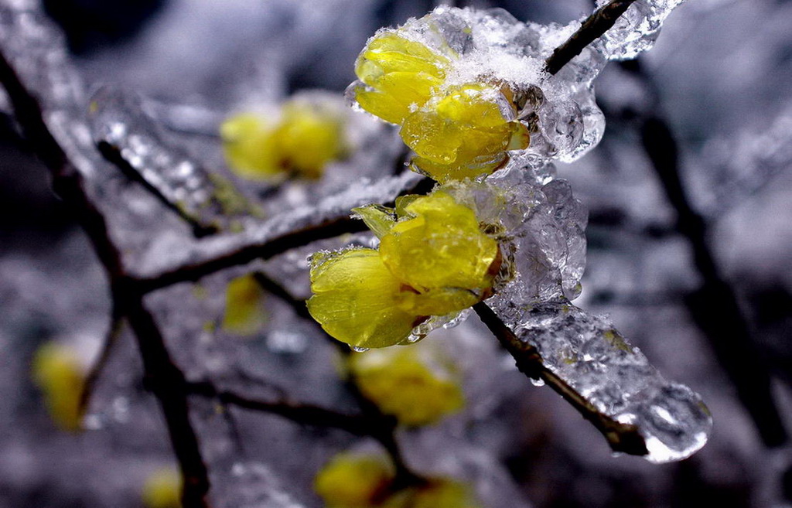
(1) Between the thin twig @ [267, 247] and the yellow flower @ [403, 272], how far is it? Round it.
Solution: 0.03m
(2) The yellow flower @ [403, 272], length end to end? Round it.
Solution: 0.02m
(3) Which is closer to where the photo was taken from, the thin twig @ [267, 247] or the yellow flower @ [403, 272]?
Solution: the yellow flower
